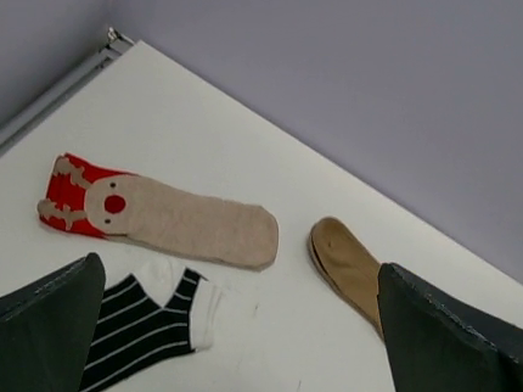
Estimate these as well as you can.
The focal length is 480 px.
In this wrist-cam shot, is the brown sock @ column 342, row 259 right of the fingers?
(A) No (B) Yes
(B)
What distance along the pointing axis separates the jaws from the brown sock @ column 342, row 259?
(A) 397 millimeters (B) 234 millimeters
(B)
